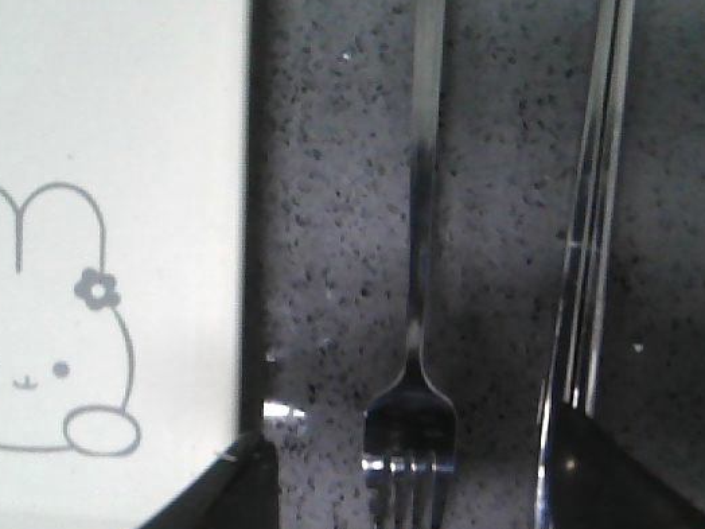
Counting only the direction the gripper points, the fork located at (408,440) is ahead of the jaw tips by 0.052 meters.
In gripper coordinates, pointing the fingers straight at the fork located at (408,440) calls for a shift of 0.003 meters to the left and 0.026 meters down.
